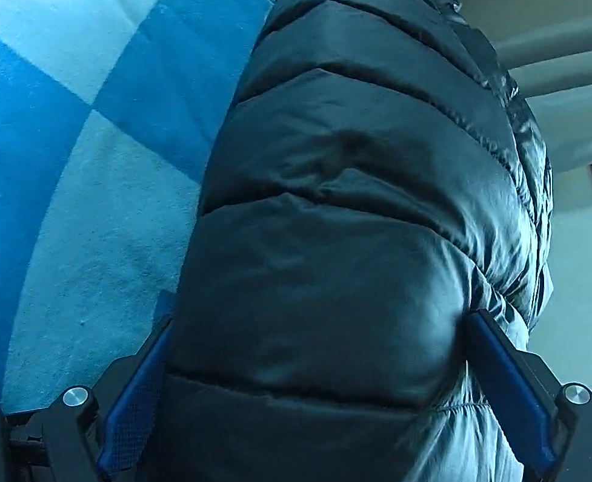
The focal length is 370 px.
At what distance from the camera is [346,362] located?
7.3 cm

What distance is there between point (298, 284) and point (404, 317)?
25 millimetres

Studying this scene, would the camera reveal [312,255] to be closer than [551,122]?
Yes

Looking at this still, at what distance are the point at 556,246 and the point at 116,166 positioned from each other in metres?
0.888

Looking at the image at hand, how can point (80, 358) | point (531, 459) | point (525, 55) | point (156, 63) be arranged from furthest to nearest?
point (525, 55), point (156, 63), point (80, 358), point (531, 459)

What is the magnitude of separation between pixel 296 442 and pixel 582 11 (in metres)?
1.386

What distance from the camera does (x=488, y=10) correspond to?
3.432ft

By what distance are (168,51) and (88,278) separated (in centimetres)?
8.3

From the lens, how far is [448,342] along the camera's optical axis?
0.089 metres

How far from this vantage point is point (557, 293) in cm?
66.7

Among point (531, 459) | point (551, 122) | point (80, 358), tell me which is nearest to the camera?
point (531, 459)

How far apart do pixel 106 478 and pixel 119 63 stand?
0.113m

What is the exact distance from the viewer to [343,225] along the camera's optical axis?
0.083 m

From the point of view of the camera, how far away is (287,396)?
7.2cm

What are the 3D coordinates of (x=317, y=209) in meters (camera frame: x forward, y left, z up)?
(0.084, -0.005, 0.007)

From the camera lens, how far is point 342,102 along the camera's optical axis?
0.298 feet

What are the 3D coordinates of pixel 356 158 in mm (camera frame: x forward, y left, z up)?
(87, -15, 20)

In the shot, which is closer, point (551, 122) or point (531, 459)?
point (531, 459)

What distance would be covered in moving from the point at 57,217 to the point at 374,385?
8.7 centimetres

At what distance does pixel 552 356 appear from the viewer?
62.5cm

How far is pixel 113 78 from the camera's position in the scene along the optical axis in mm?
98

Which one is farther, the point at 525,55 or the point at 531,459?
the point at 525,55

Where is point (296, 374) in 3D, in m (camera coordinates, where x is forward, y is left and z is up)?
(0.072, 0.000, -0.027)
